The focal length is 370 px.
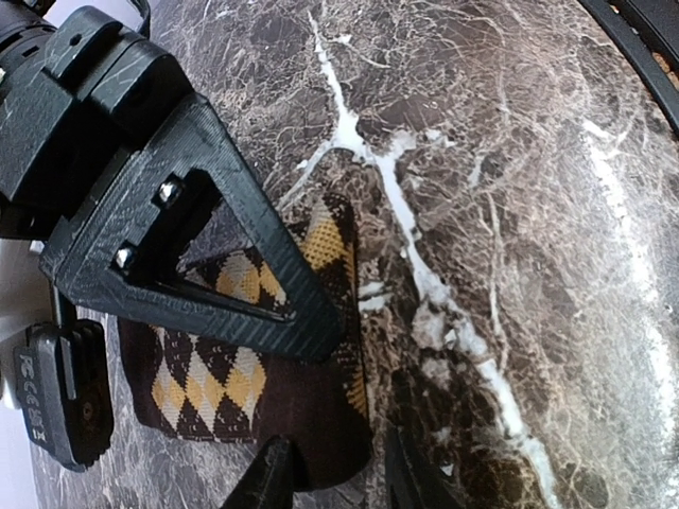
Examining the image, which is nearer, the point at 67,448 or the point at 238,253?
the point at 67,448

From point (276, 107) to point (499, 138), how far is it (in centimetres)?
11.2

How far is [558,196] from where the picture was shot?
9.3 cm

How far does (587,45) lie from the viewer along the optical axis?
0.092 metres

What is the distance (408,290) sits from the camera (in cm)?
11.5

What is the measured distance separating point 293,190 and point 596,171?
4.55 inches

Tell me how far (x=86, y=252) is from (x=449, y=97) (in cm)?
12.8

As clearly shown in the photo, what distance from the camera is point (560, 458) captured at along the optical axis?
77mm

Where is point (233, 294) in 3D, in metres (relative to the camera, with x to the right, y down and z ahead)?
(-0.039, 0.015, 0.143)

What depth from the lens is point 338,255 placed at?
0.122 m

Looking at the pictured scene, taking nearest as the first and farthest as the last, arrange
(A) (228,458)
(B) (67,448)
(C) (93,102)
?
(C) (93,102) < (B) (67,448) < (A) (228,458)

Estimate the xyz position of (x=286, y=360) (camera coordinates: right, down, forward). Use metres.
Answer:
(-0.015, 0.035, 0.118)

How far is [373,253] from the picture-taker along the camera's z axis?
0.409 feet

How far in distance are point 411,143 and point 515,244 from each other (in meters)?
0.052

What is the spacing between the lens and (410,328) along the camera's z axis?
0.366ft

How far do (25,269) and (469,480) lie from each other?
0.156 metres

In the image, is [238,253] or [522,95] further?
[238,253]

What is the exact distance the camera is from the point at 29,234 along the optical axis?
0.077m

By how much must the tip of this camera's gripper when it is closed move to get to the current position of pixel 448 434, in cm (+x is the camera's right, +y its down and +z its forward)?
(3.3, 0.2, 0.6)

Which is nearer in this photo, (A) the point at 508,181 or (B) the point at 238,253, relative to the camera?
(A) the point at 508,181

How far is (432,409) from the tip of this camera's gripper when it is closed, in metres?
0.031

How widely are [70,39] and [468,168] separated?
11.8 centimetres

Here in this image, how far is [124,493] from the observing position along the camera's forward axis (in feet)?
0.617

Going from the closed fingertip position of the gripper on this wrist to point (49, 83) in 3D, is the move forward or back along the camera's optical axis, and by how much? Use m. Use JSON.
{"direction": "back", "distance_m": 0.034}

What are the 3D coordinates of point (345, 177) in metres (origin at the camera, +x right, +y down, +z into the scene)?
(0.006, -0.030, 0.138)

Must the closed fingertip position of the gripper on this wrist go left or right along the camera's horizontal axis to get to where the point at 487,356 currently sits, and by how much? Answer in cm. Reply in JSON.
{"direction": "right", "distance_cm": 4.3}

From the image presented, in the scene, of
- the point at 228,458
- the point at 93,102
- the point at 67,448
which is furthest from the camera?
the point at 228,458
